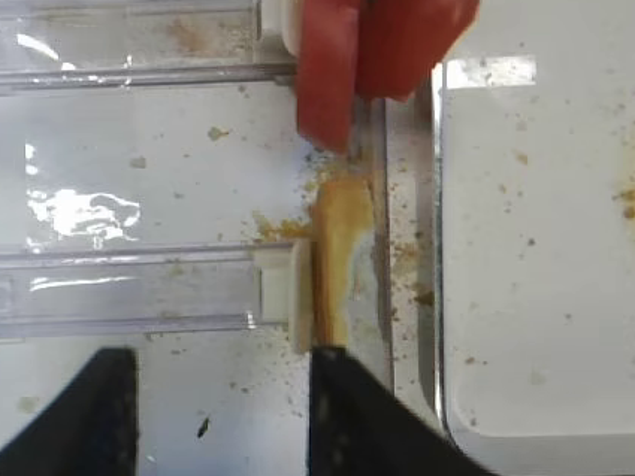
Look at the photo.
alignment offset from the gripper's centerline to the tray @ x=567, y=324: right: 14.1 centimeters, down: 7.3 centimeters
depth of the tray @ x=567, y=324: 29.6 centimeters
